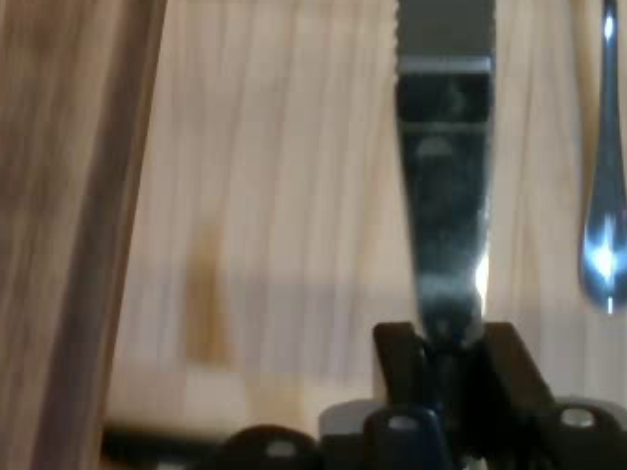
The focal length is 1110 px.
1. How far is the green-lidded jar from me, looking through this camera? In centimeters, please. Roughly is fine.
not in view
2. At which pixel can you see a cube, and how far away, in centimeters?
not found
